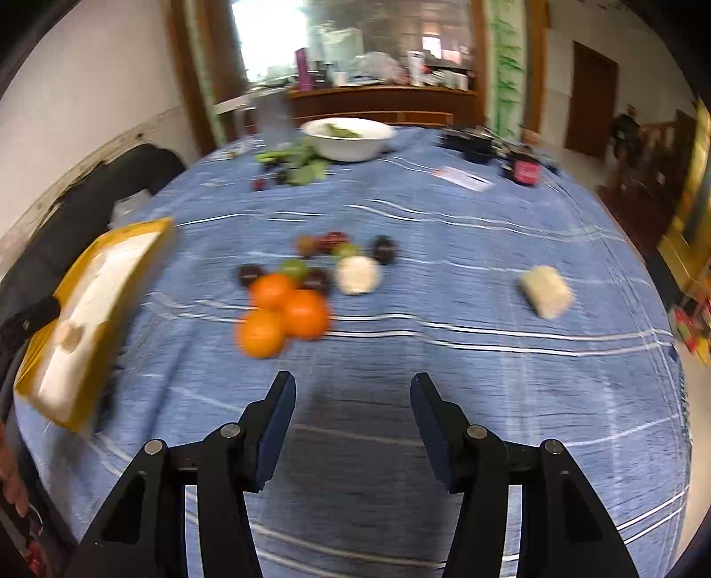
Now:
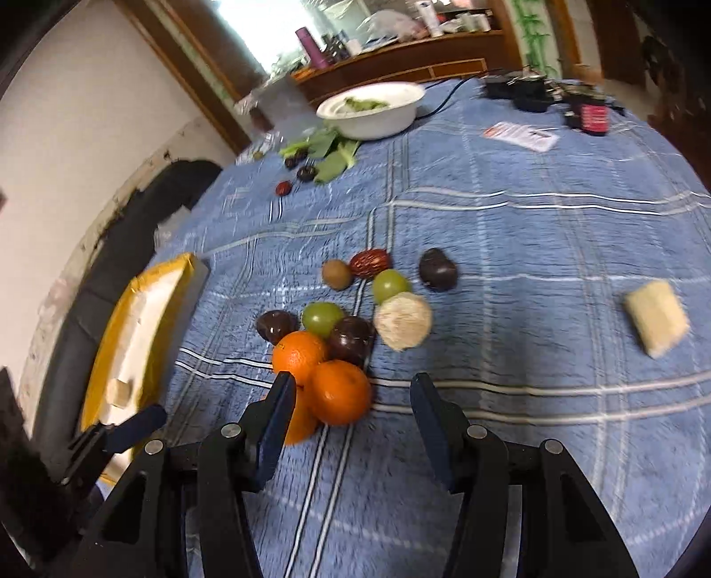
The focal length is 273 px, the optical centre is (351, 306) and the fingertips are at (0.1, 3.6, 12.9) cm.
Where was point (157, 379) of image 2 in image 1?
[121, 317]
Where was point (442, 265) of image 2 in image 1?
[389, 246]
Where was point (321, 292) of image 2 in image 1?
[290, 258]
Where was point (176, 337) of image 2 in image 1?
[142, 287]
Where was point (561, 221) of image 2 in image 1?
[479, 235]
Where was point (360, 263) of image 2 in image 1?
[326, 239]
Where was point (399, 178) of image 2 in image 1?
[361, 192]
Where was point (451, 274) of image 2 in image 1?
[392, 254]
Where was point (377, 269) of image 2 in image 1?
[338, 245]
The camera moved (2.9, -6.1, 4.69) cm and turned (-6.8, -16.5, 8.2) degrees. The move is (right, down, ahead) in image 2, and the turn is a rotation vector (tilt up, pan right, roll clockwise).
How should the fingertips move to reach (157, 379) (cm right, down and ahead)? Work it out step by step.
Match in image 1: (121, 317)
Lens distortion: too large to triangulate
Depth ≈ 21.3 cm
Right of the camera ≈ -19.2 cm
Down from the camera ≈ 7.2 cm
From the fingertips = (right, down, depth) - fingertips = (-19.2, 7.2, 21.3) - (0.1, 3.6, 12.9) = (-19.3, 3.6, 8.4) cm
Is that point where the fingertips would close? no
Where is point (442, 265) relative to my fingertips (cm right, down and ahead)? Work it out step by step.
Match in image 1: (389, 246)
Lens distortion: small
Corrected for the turn = (389, 246) rotated by (6.8, 16.5, -8.2) degrees = (465, 193)
Disparity in y = 193 - 265 = -72 px
Pixels from centre = 193 - 306 = -113 px
Depth = (focal length * move down - pixels from centre * move ahead) / disparity = (273 * (-6.1) - (-113) * 4.69) / (-72) = (-1665.3 - (-529.97)) / (-72) = -1135.33 / (-72) = 15.8 cm
Right of the camera ≈ 5.5 cm
Down from the camera ≈ -2.5 cm
From the fingertips = (right, down, depth) - fingertips = (5.5, -2.5, 15.8) - (0.1, 3.6, 12.9) = (5.4, -6.1, 2.9) cm
Is that point where the fingertips would close? no
